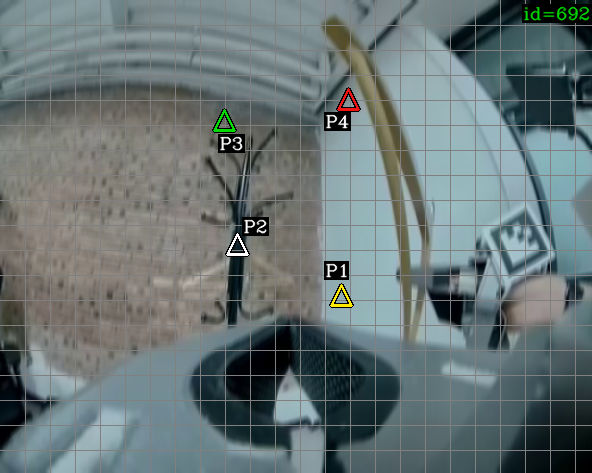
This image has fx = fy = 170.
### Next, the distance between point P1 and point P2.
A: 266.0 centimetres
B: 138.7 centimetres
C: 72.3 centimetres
C: 72.3 centimetres

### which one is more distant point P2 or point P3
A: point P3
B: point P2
A: point P3

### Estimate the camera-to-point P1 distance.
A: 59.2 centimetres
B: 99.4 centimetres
B: 99.4 centimetres

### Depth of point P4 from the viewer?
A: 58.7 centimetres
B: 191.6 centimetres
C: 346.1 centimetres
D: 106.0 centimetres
D: 106.0 centimetres

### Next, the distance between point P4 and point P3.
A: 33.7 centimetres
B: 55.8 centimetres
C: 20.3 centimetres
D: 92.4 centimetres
D: 92.4 centimetres

